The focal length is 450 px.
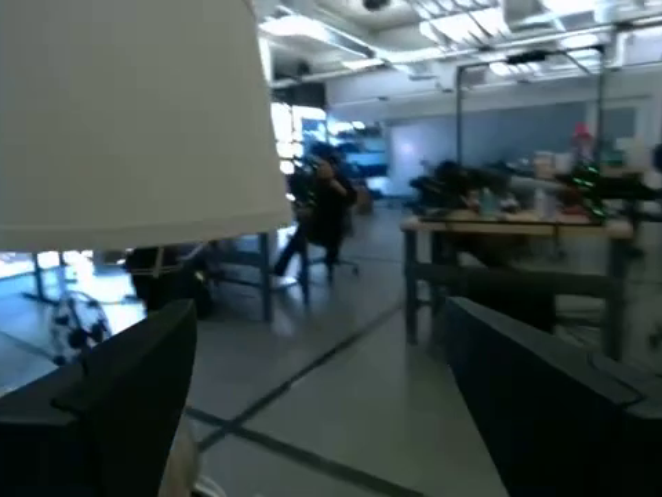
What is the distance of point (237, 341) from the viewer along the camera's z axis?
297.3 centimetres

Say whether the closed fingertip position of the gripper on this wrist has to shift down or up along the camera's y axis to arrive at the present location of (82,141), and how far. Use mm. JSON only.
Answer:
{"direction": "up", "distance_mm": 79}

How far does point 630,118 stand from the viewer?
434.1 centimetres

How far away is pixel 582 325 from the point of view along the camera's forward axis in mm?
2791

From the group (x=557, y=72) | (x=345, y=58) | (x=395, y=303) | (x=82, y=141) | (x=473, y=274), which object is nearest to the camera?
(x=82, y=141)

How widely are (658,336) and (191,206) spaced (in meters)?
3.255

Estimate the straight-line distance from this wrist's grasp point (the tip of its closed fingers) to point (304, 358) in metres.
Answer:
2.762

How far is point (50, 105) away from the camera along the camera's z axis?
245 millimetres

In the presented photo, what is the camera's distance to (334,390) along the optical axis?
2.457 m

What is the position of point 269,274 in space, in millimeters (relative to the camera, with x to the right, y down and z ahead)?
(-488, 199, 3509)

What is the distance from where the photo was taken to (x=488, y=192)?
8.758 ft

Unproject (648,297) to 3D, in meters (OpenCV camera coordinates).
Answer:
(2.247, 0.347, 3.396)

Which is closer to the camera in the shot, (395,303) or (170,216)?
(170,216)

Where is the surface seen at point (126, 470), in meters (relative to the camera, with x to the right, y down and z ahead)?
(-0.031, 0.034, 0.066)

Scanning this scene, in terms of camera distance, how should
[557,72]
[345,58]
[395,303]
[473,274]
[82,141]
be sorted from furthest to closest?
[345,58], [557,72], [395,303], [473,274], [82,141]

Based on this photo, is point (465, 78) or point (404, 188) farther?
point (404, 188)

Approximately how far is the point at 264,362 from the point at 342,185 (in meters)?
1.664

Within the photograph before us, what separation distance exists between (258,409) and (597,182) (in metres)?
2.134

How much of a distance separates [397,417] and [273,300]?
5.630 ft

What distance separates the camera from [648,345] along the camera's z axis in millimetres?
2650

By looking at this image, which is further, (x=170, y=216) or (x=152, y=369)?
(x=170, y=216)

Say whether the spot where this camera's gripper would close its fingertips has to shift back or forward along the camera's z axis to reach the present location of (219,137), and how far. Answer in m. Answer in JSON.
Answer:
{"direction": "forward", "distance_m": 0.165}

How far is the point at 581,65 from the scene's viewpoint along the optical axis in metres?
4.253

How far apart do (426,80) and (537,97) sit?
3.409 feet

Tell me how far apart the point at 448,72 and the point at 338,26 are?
119.5cm

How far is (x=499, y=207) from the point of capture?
2638mm

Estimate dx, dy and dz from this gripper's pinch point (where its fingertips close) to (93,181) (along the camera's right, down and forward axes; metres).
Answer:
(-0.138, -0.056, 0.137)
